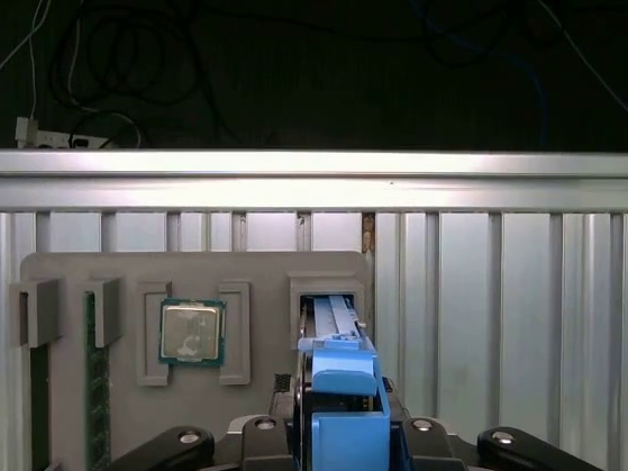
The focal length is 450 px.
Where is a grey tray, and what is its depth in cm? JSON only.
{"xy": [175, 266], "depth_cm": 26.2}
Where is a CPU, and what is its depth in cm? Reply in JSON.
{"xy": [191, 332], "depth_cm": 25.2}
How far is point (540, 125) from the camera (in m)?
1.132
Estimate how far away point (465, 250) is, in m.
0.278
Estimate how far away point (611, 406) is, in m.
0.283
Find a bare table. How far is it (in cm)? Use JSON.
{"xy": [511, 340], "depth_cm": 28.0}
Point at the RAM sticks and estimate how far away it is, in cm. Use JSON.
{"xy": [93, 397], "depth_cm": 24.3}
